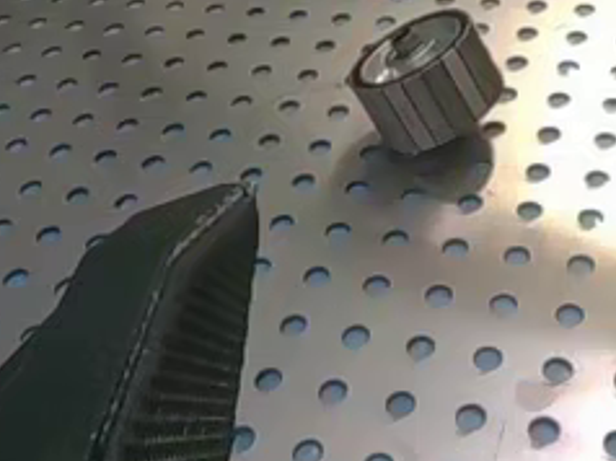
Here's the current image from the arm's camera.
The loose roller measures three centimetres across.
